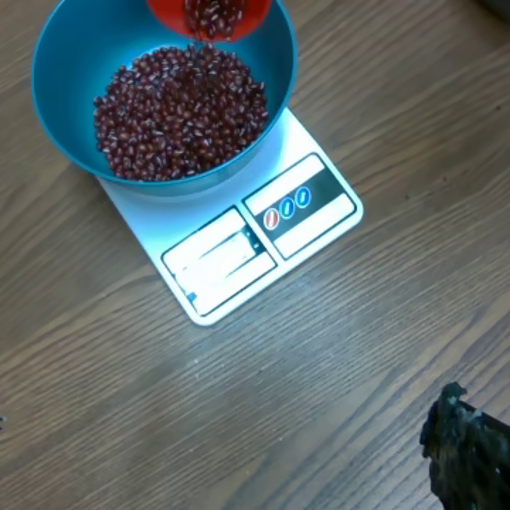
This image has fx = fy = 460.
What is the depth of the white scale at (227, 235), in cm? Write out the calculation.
Actual span ≈ 15.3 cm
Opposite edges: (150, 256), (317, 145)
Span in pixels = sqrt((317 - 150)^2 + (256 - 145)^2) = 201 px
Distance from the camera = focal length * actual span / span in pixels = 460 * 15.3 / 201 = 35.0 cm
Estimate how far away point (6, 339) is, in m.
0.359
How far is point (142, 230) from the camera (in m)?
0.348
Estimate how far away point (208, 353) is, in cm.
34.2
